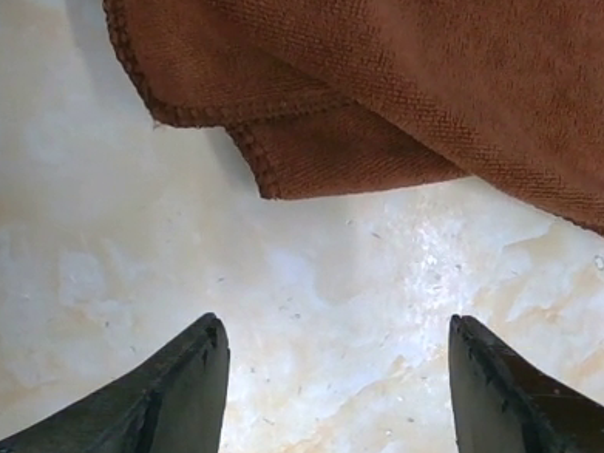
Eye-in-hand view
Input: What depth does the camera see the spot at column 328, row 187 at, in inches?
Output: It's about 8.3 in away.
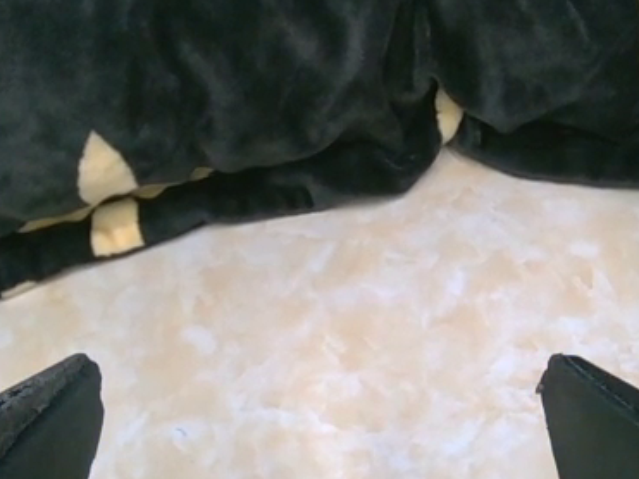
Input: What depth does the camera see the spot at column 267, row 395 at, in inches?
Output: It's about 15.9 in away.
